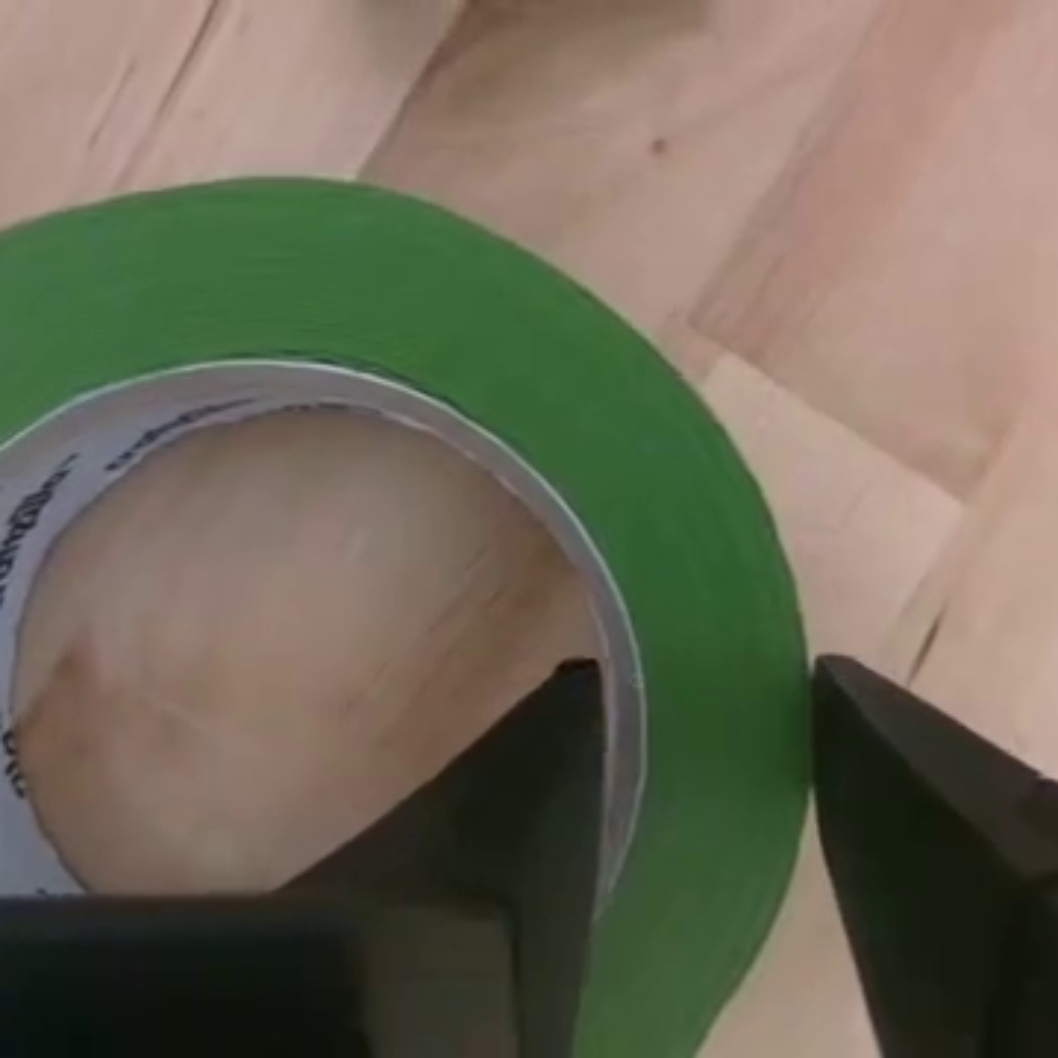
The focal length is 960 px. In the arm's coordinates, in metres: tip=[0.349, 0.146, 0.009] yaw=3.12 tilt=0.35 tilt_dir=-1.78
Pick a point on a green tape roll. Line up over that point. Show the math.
Green tape roll: at (257, 268)
Spot straight below the gripper: (715, 698)
Offset right in the picture: about -0.049 m
Offset up in the picture: about 0.046 m
Picture right, in the arm's axes = (cos(yaw), sin(yaw)) = (cos(3.12), sin(3.12)) = (-1.000, 0.022)
Picture up, in the arm's axes = (-sin(yaw), cos(yaw)) = (-0.022, -1.000)
Move = offset right * picture right + offset up * picture up = -0.049 * (-1.000, 0.022) + 0.046 * (-0.022, -1.000) = (0.048, -0.047) m
Goal = tip + move = (0.349, 0.146) + (0.048, -0.047) = (0.397, 0.099) m
Length of the move = sqrt(0.048^2 + (-0.047)^2) = 0.067 m
Lined up before moving (within 0.02 m)? 0.067 >= 0.02, so no
